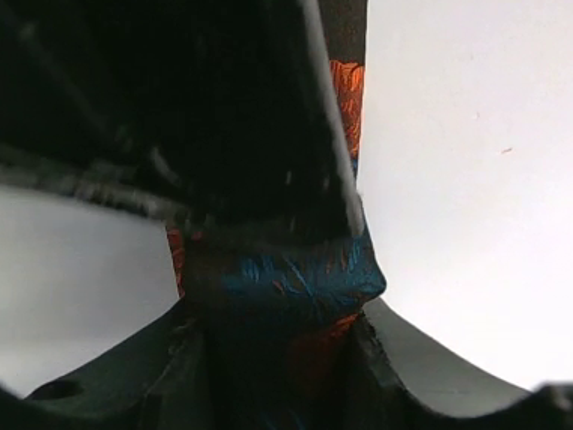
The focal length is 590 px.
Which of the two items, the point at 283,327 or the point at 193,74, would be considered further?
the point at 283,327

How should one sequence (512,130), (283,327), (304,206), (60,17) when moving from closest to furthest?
1. (60,17)
2. (304,206)
3. (283,327)
4. (512,130)

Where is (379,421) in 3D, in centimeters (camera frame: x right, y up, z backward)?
(1.3, -3.0, -8.3)

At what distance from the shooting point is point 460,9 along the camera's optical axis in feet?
0.438

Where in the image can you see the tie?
[284,286]

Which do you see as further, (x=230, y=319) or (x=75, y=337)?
(x=75, y=337)

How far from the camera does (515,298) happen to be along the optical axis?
16.0cm

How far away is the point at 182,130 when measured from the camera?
0.068 m

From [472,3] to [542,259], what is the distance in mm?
70

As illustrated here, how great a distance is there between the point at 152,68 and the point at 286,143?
0.060ft

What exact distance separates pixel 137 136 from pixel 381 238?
0.096 metres

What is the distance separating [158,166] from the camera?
0.070 meters

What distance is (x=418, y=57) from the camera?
0.137m

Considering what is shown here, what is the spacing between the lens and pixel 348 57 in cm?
12.8

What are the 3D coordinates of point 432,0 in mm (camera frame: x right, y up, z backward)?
(34, 49, -132)

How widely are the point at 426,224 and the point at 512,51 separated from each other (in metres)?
0.047

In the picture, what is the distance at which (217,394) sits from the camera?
113 mm

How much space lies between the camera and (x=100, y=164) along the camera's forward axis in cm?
6.6
